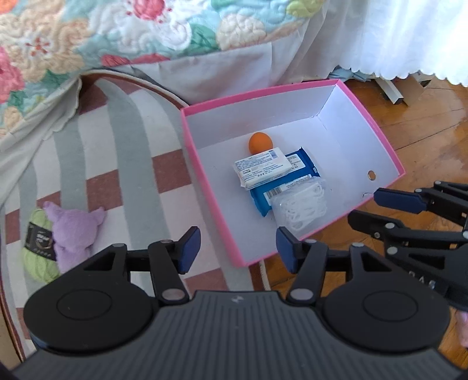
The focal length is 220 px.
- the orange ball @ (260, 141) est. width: 1.5 in
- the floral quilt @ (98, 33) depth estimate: 7.0 in
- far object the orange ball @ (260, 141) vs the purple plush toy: The orange ball
